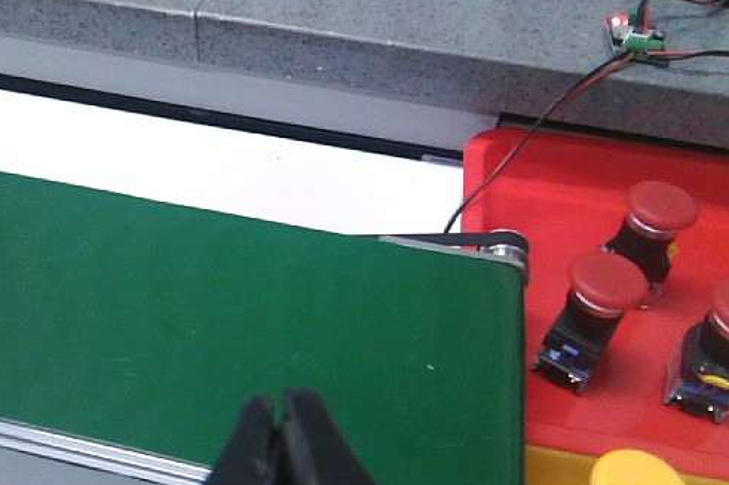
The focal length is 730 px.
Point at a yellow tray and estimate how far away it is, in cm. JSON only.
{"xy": [557, 475], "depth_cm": 35.4}
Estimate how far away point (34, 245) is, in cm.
38.2
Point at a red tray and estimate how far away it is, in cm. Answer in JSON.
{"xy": [561, 193], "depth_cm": 52.1}
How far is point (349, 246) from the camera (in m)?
0.386
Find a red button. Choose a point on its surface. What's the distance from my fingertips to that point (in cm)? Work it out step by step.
Where the fingertips would meet: at (293, 451), depth ≈ 11.7 cm
Red button: at (659, 205), depth ≈ 40.2 cm
Forward = object depth − fingertip depth = 40.2 − 11.7 = 28.5 cm
Right of the fingertips ≈ 20.7 cm
Down from the fingertips ≈ -5.7 cm
Total distance = √(forward² + right² + down²) = √(28.5² + 20.7² + (-5.7)²) = 35.7 cm
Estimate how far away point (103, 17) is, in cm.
52.1
